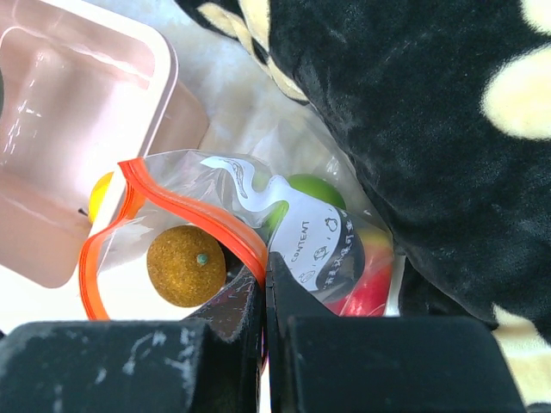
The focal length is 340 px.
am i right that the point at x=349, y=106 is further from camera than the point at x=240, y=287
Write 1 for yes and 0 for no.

1

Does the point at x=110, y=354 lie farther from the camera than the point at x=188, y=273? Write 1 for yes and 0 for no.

0

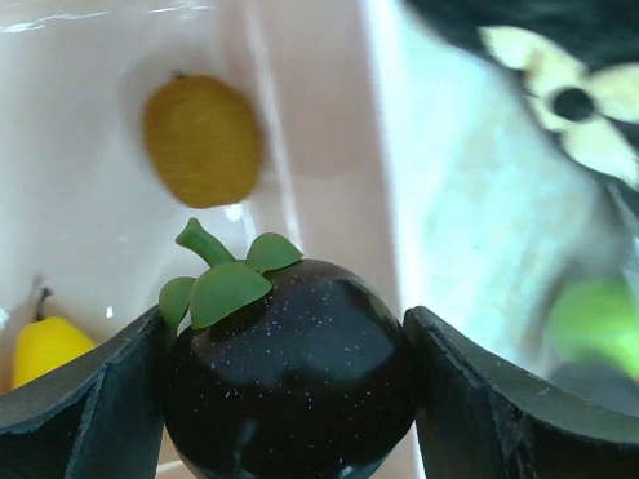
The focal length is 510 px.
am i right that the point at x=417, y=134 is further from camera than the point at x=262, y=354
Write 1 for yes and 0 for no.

1

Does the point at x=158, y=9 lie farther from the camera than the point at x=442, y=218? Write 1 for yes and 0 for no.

0

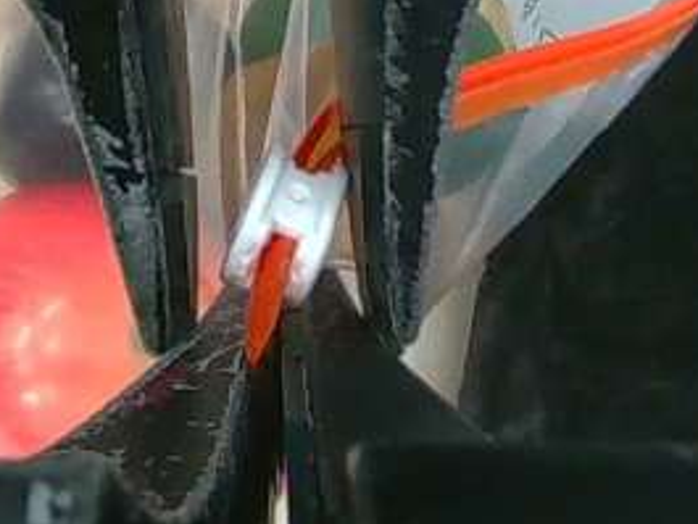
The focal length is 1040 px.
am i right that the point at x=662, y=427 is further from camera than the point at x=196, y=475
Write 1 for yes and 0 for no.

1

